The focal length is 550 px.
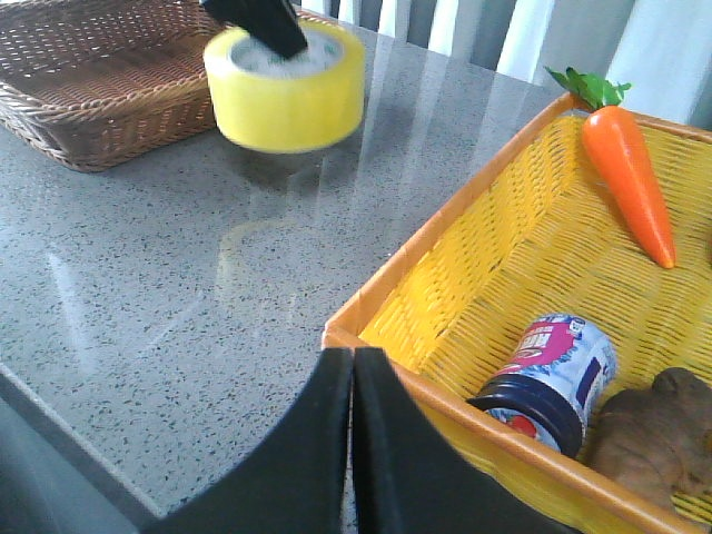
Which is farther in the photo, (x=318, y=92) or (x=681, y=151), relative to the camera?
(x=681, y=151)

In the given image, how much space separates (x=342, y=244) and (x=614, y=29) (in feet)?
1.563

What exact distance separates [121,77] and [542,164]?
1.411 ft

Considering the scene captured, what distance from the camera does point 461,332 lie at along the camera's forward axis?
33.3 centimetres

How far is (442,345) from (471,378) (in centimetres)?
2.5

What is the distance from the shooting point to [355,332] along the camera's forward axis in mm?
240

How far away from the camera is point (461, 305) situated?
0.343 m

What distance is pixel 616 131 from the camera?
0.444 m

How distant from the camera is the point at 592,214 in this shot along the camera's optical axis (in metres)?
0.455

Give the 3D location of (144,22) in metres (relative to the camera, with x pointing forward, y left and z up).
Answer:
(0.636, 0.239, 0.266)

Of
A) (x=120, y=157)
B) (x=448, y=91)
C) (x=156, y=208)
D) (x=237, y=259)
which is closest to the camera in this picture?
(x=237, y=259)

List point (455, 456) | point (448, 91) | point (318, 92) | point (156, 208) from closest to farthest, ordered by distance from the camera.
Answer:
point (455, 456) → point (318, 92) → point (156, 208) → point (448, 91)

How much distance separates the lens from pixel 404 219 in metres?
0.441

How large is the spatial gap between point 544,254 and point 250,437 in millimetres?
252

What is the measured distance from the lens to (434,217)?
306 mm

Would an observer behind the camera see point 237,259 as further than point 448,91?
No

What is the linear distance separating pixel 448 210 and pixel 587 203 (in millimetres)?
207

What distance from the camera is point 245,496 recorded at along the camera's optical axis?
6.2 cm

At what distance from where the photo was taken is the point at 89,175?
442 mm

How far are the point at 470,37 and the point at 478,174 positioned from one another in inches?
18.55

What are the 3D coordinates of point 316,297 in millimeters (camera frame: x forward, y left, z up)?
(359, 24, -29)

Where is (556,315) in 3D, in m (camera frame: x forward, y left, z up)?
(0.291, -0.108, -0.032)

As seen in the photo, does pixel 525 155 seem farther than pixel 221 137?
No
